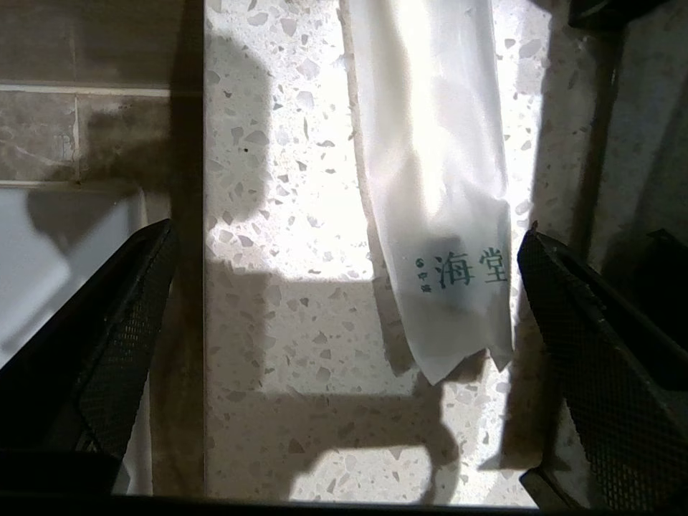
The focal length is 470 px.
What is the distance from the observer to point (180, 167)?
38.4 centimetres

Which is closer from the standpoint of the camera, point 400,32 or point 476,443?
point 400,32

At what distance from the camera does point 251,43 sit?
12.6 cm

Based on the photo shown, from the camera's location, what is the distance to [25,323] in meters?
0.34

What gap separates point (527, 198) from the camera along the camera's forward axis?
14.6 centimetres

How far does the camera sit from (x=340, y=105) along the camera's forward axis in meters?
0.13

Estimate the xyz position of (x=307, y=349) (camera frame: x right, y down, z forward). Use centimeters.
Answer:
(-1.1, 2.8, 14.1)

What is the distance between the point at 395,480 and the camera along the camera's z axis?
0.15 metres

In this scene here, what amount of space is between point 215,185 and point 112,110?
0.31m

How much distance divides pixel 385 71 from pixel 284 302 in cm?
7.0

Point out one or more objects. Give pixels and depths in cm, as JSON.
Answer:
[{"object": "speckled counter", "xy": [282, 214], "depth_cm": 13.4}]

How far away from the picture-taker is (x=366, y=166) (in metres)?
0.13

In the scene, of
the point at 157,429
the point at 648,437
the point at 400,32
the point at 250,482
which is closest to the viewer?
the point at 648,437

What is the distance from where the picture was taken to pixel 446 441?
153mm

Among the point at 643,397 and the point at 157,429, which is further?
the point at 157,429

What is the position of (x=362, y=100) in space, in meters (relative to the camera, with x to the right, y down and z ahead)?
(0.004, -0.043, 0.128)

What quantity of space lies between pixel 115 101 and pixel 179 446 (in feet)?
0.99

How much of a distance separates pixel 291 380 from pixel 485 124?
93mm
